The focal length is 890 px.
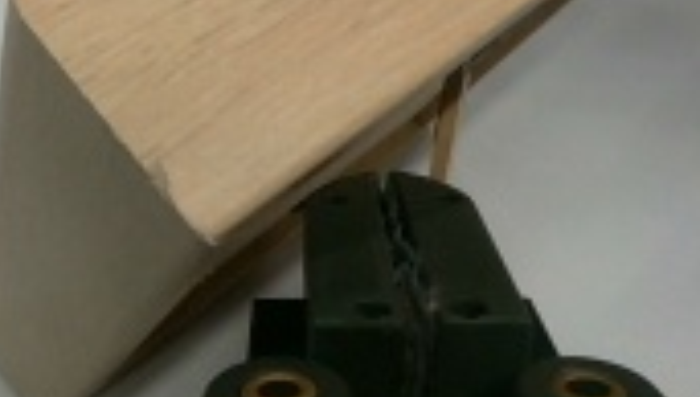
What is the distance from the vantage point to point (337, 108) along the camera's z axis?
0.283 feet

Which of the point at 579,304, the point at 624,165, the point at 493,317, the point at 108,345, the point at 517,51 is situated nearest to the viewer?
the point at 493,317

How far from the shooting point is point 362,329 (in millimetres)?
77

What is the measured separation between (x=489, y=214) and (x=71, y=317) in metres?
0.122

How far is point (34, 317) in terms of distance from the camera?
13.1 centimetres

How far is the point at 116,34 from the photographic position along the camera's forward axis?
8.1 cm

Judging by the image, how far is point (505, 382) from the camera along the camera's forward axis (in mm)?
78

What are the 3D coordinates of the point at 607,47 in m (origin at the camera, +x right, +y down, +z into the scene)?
(0.074, -0.044, 0.262)

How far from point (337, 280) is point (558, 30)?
0.198 metres

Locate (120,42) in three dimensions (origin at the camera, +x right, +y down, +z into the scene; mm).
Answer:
(-21, -14, 81)

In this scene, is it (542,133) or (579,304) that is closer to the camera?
(579,304)

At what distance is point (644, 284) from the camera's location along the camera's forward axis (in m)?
0.210

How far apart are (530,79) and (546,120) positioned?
1.5 centimetres

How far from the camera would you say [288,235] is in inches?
8.07

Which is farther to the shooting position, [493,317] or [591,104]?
[591,104]

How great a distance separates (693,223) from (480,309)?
0.161 metres

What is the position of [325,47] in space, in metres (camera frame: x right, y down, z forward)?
(-0.003, -0.015, 0.088)

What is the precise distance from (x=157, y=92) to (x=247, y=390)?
1.14 inches

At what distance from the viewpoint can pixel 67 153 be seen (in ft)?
0.288

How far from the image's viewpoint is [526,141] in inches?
9.22

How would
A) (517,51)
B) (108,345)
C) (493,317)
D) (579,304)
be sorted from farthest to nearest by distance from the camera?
1. (517,51)
2. (579,304)
3. (108,345)
4. (493,317)

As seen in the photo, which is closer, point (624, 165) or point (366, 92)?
point (366, 92)
